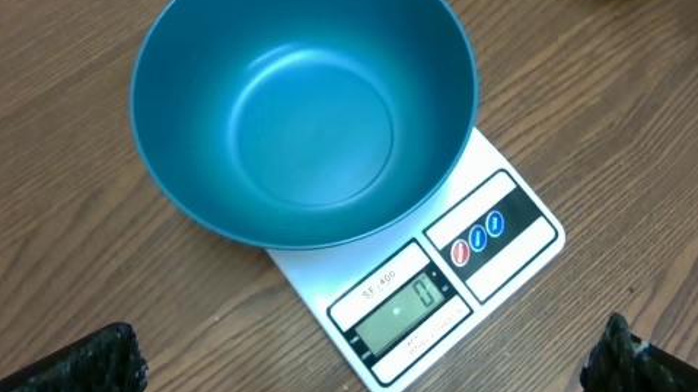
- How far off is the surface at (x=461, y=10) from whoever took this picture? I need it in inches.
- 14.1 inches, roughly.
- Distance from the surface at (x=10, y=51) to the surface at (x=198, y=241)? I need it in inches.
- I get 8.4 inches.
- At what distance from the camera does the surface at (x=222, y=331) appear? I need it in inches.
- The surface at (x=222, y=331) sits about 11.5 inches away.
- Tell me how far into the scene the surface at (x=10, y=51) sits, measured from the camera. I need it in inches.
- Approximately 14.2 inches.
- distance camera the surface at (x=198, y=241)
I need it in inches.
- It's 12.2 inches away.
